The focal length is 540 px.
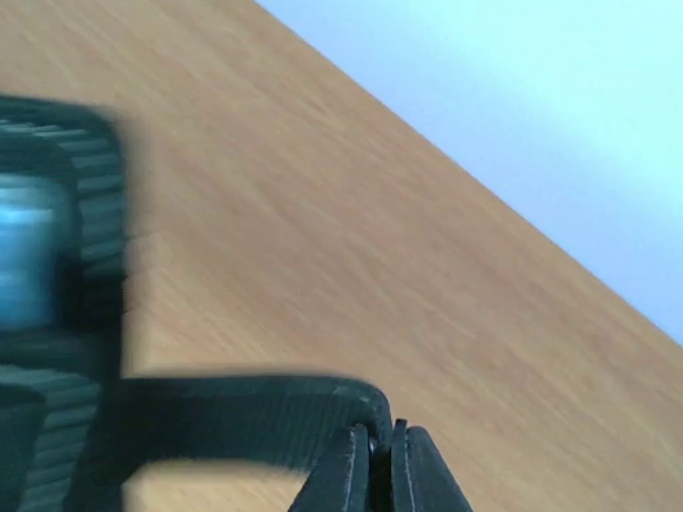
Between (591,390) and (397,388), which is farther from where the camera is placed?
(591,390)

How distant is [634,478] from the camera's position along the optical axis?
0.466 meters

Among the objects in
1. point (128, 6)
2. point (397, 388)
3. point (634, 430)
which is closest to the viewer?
point (397, 388)

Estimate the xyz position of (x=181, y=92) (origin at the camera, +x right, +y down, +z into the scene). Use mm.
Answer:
(-156, -160, 540)

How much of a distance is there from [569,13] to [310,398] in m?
0.449

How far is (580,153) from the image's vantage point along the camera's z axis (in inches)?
19.90

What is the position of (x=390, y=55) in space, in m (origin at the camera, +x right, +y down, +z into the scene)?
(0.052, -0.213, 0.574)

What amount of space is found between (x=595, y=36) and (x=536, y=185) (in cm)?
16.6

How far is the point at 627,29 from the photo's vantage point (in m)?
0.414

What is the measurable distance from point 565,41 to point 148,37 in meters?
0.405

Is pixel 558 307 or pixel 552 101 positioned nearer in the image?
pixel 552 101

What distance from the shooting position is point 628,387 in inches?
20.13

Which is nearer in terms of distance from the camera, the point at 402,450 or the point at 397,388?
the point at 402,450

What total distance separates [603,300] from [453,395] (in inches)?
8.59

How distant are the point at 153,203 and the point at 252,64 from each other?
0.671ft

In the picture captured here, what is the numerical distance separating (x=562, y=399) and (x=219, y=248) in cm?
33.8

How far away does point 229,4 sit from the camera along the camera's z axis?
2.031 ft

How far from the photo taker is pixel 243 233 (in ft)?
1.584

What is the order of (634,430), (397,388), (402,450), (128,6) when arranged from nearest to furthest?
(402,450)
(397,388)
(634,430)
(128,6)

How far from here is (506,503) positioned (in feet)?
1.399

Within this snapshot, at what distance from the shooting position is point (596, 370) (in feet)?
1.678

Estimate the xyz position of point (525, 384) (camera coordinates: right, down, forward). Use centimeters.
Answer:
(16.8, 11.8, 48.3)

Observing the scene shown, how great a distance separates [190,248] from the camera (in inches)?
18.25
